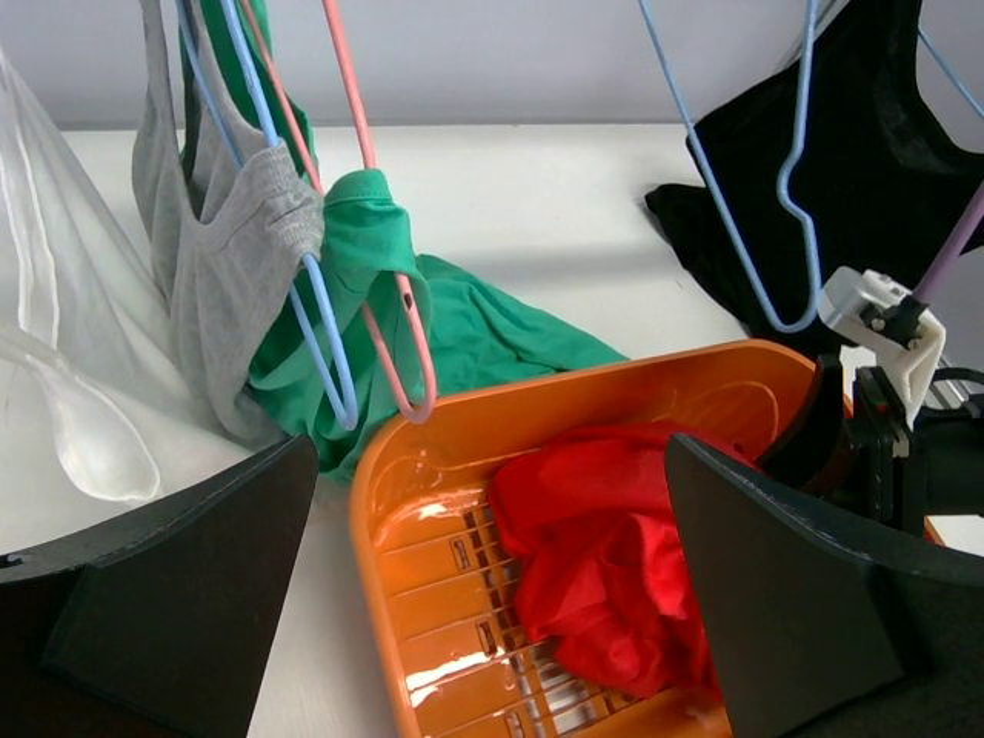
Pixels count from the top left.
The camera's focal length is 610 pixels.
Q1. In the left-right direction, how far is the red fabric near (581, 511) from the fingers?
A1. Right: 6.1 centimetres

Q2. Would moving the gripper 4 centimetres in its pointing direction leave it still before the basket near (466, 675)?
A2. No

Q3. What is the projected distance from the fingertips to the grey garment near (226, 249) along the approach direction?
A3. About 12.3 centimetres

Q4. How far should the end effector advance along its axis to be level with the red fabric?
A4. About 11.2 centimetres

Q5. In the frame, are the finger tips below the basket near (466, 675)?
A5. No

